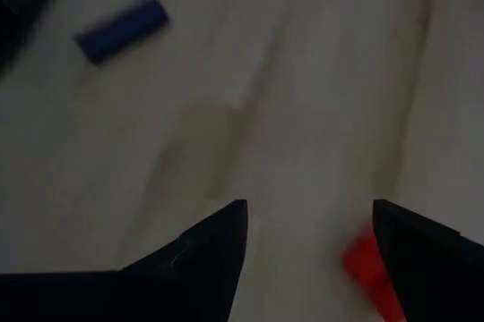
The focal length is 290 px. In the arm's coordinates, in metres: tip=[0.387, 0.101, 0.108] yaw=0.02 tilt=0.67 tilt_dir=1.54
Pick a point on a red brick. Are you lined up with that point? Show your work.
Red brick: pixel (367, 267)
Spot straight below the gripper: (292, 234)
Gap right in the image ≈ 0.048 m
Gap up in the image ≈ -0.023 m
Image right, in the arm's axes = (cos(yaw), sin(yaw)) = (cos(0.02), sin(0.02)) = (1.000, 0.020)
Image up, in the arm's axes = (-sin(yaw), cos(yaw)) = (-0.020, 1.000)
Move = gap right × image right + gap up × image up = 0.048 × (1.000, 0.020) + (-0.023) × (-0.020, 1.000) = (0.048, -0.022) m
Goal = tip + move = (0.387, 0.101) + (0.048, -0.022) = (0.435, 0.079) m
Distance to move = √(0.048² + (-0.022)²) = 0.053 m
Lined up (within 0.02 m)? 0.053 ≥ 0.02, so no
